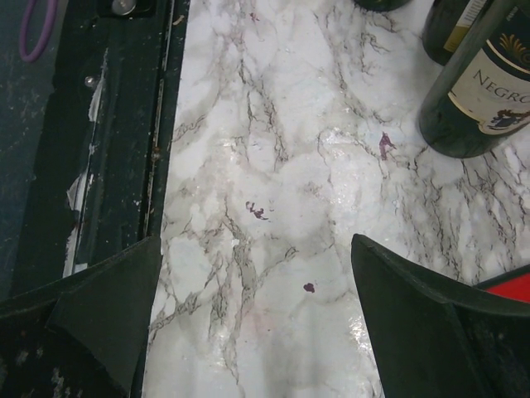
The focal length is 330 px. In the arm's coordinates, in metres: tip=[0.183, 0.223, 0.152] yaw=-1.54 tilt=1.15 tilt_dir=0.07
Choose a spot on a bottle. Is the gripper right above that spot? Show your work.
Bottle: at (475, 105)
Spot straight below the gripper: (277, 267)
Error right in the image ≈ 0.143 m
Error up in the image ≈ 0.099 m
Image right, in the arm's axes = (cos(yaw), sin(yaw)) = (cos(-1.54), sin(-1.54)) = (0.031, -1.000)
Image up, in the arm's axes = (-sin(yaw), cos(yaw)) = (1.000, 0.031)
Move = error right * image right + error up * image up = 0.143 * (0.031, -1.000) + 0.099 * (1.000, 0.031) = (0.103, -0.140) m
Goal = tip + move = (0.183, 0.223) + (0.103, -0.140) = (0.286, 0.083) m
Length of the move = sqrt(0.103^2 + (-0.140)^2) = 0.174 m
Lined up (within 0.02 m)? 0.174 >= 0.02, so no
